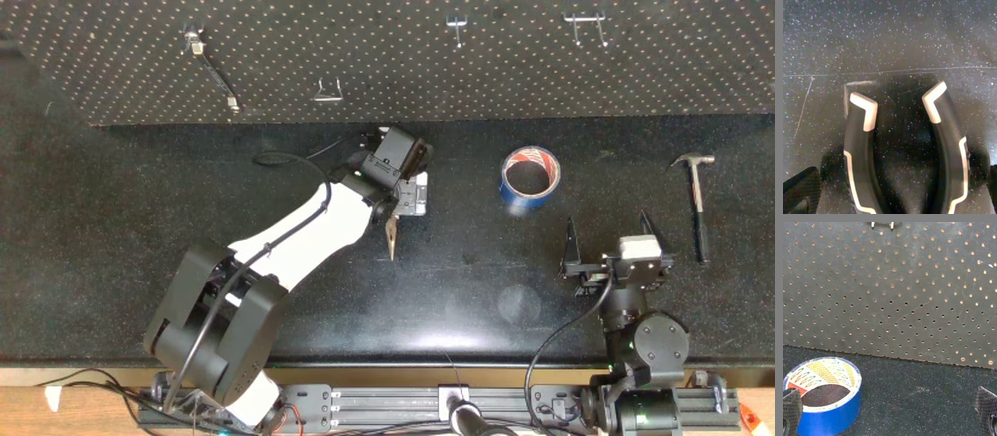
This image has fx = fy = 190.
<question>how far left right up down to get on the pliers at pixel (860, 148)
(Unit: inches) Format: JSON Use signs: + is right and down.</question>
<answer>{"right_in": -0.7, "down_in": -0.8}</answer>
